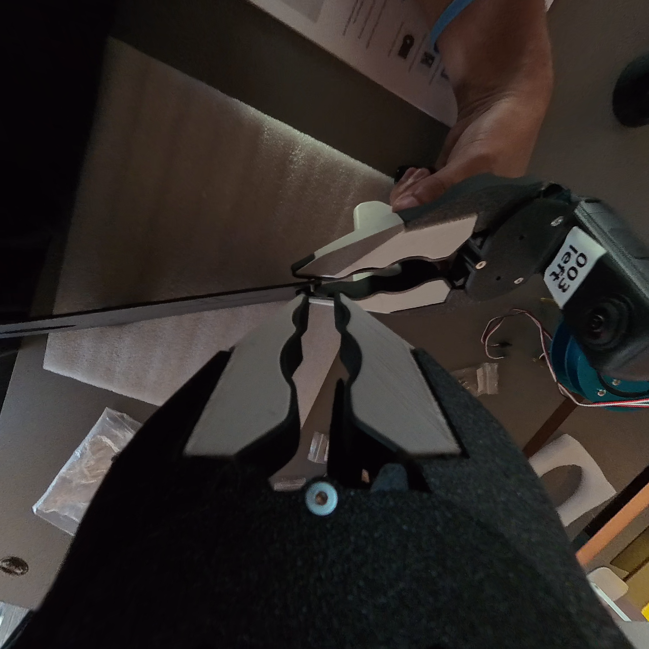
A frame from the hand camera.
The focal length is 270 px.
| the spot at (x=586, y=7) distance from viewpoint (m) | 0.229 |
| 3D distance between the spot at (x=279, y=323) and the spot at (x=333, y=286) (m) | 0.069 |
| the spot at (x=279, y=323) distance from viewpoint (m) | 0.109 |
